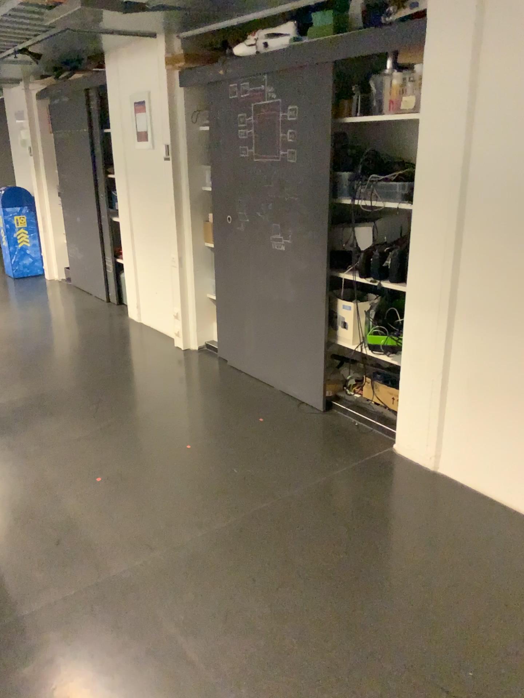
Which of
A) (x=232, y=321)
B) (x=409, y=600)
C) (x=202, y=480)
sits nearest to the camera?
(x=409, y=600)

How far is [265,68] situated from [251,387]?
6.33 feet

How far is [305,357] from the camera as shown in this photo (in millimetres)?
3475

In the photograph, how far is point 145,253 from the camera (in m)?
4.92

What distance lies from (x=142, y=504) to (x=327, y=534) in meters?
0.83

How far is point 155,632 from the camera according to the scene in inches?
73.8

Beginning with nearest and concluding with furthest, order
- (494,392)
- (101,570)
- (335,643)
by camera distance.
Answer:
1. (335,643)
2. (101,570)
3. (494,392)

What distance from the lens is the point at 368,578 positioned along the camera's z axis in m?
2.10

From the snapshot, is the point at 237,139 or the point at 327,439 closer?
the point at 327,439

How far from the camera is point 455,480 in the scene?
8.83ft

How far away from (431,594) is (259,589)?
1.97 feet

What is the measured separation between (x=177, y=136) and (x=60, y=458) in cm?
237

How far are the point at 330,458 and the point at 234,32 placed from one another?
2518 millimetres

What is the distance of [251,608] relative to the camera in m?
1.98

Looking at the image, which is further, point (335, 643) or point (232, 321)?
point (232, 321)

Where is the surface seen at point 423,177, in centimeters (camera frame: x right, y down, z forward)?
(70, -71, 249)

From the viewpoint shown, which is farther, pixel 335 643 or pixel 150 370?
pixel 150 370

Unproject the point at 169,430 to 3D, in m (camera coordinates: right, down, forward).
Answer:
(-0.51, 0.50, 3.24)

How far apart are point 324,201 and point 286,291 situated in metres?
0.63

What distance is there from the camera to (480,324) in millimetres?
2438

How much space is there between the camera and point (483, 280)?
2385 mm

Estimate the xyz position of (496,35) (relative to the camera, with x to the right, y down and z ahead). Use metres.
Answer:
(0.87, -1.13, 2.13)

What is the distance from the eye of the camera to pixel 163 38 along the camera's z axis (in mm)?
3934
